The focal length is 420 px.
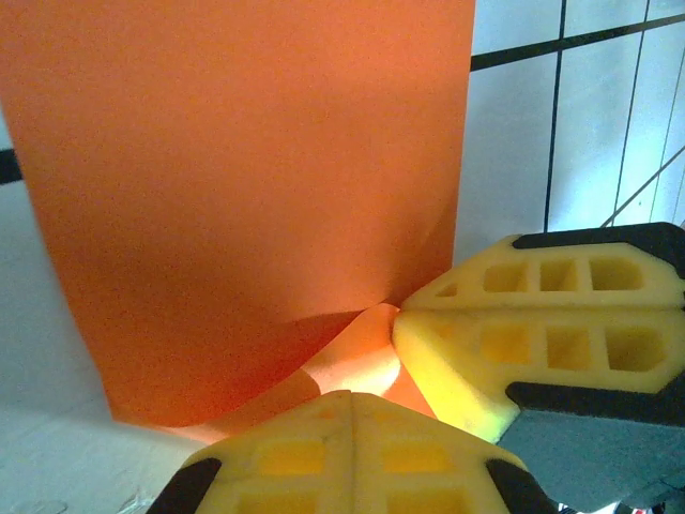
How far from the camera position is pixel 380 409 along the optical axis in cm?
8.1

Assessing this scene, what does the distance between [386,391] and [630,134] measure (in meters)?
0.220

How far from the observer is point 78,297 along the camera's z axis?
0.204 feet

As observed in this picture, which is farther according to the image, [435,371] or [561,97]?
[561,97]

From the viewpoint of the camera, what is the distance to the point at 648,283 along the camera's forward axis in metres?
0.092

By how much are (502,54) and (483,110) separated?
1.8 centimetres

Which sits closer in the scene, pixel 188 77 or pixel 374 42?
pixel 188 77

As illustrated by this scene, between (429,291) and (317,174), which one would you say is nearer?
(317,174)

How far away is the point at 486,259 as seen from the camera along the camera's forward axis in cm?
11.4

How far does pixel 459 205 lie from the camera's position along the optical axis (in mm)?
129

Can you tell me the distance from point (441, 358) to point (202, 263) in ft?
0.190

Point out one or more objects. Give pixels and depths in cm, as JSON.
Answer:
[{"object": "paper", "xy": [246, 182], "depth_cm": 7.7}]

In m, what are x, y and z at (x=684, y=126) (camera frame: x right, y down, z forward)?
(0.273, -0.105, 0.333)

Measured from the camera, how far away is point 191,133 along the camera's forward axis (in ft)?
0.222

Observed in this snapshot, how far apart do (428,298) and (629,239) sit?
51 mm

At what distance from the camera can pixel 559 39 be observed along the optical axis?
14.8cm

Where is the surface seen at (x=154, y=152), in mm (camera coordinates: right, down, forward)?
(-29, -16, 65)

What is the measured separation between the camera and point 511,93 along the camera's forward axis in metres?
0.134
